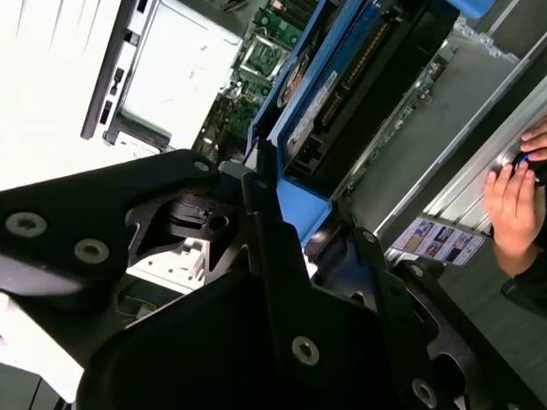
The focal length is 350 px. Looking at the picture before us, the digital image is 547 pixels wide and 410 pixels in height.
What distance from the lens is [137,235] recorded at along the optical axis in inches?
3.59

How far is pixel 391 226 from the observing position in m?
0.41

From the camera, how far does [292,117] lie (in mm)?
151

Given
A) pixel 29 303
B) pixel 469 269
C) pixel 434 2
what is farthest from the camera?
pixel 469 269

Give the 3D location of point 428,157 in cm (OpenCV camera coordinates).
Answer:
(17.4, -5.3, 39.5)

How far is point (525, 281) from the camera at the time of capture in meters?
0.76

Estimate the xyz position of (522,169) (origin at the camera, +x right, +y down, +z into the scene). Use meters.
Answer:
(0.379, -0.054, 0.529)

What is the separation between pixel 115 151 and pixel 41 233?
317 mm

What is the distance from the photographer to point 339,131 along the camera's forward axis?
131mm

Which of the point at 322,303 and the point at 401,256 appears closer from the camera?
the point at 322,303

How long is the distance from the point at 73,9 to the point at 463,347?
0.54 metres

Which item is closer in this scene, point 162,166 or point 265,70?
point 162,166

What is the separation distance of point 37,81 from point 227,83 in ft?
0.86

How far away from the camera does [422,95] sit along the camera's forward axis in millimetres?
478

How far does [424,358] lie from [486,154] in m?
0.58

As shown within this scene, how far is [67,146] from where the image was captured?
53.3cm

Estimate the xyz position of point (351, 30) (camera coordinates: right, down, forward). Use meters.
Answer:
(0.029, -0.064, 0.128)

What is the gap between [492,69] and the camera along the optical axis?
36.7 cm

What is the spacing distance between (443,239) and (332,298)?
2.029 ft

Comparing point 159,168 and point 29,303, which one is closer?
point 29,303

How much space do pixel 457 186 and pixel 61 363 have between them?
24.77 inches

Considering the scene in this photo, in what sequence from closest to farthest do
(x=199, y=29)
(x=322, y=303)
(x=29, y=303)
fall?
(x=29, y=303), (x=322, y=303), (x=199, y=29)

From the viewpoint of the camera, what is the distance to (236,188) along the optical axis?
116 millimetres
